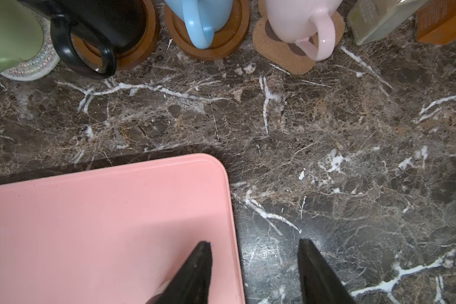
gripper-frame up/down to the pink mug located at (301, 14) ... 99 millimeters up
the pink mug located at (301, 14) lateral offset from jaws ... 44 millimeters to the right
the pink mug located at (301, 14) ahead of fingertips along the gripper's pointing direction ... 140 millimeters
